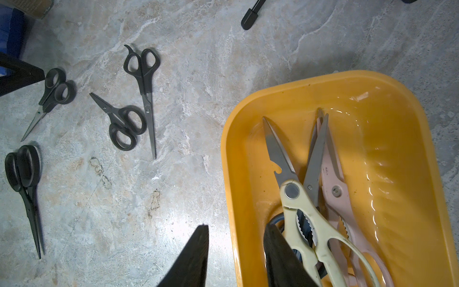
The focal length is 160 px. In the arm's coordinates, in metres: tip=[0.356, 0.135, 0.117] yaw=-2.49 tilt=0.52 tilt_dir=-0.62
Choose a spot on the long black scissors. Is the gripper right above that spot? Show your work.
Long black scissors: pixel (144, 72)
Going straight down, the gripper lands at: (247, 191)
Offset right in the image ≈ -0.158 m
Offset up in the image ≈ 0.151 m
Image right, in the arm's axes = (cos(yaw), sin(yaw)) = (cos(-2.49), sin(-2.49)) = (-0.795, -0.606)
Image up, in the arm's axes = (-sin(yaw), cos(yaw)) = (0.606, -0.795)
Move = offset right · image right + offset up · image up = -0.158 · (-0.795, -0.606) + 0.151 · (0.606, -0.795) = (0.217, -0.024) m
Goal = tip + move = (0.356, 0.135) + (0.217, -0.024) = (0.573, 0.111) m
Length of the move = √(0.217² + (-0.024)²) = 0.218 m
Lined up (within 0.02 m)? 0.218 ≥ 0.02, so no
